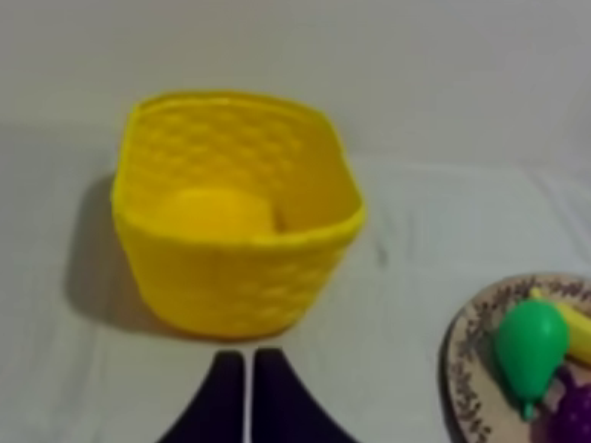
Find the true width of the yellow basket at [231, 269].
179mm.
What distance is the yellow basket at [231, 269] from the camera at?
412mm.
